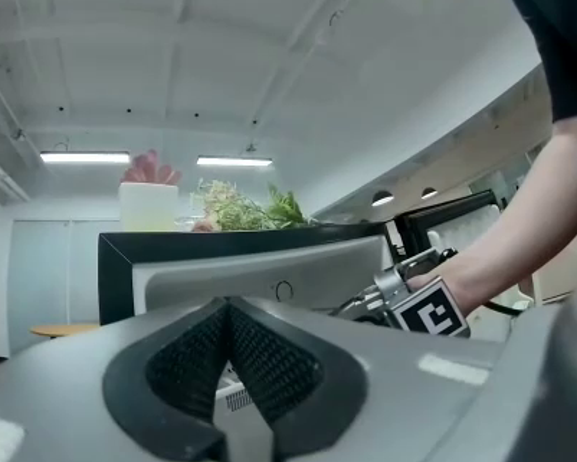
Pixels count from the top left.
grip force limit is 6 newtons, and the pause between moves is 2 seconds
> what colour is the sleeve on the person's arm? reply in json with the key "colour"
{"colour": "black"}
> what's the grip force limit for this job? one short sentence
the grip force limit is 6 newtons.
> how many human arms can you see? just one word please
one
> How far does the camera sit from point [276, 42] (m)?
About 2.30 meters.
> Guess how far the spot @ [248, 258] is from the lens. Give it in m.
Estimated at 0.18 meters.
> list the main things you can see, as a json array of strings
["gripper jaws", "person's arm", "black and white square marker", "green plant", "white pot with something pink on top", "ceiling lights"]
